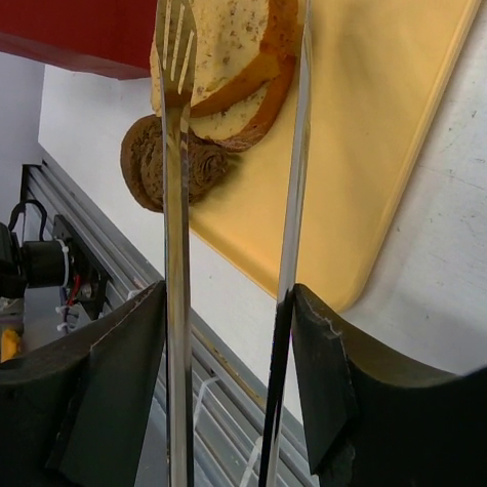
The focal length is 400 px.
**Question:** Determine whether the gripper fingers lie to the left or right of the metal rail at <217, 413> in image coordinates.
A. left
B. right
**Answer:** B

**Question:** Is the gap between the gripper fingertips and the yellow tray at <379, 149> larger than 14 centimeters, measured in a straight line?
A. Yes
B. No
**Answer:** B

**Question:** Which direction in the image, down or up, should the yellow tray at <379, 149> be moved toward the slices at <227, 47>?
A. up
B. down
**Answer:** A

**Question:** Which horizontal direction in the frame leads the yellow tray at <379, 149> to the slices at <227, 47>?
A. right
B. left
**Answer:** B

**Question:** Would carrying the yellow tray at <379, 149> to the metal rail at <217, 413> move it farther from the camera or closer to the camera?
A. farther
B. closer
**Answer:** A

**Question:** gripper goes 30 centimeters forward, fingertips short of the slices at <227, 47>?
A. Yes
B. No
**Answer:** B

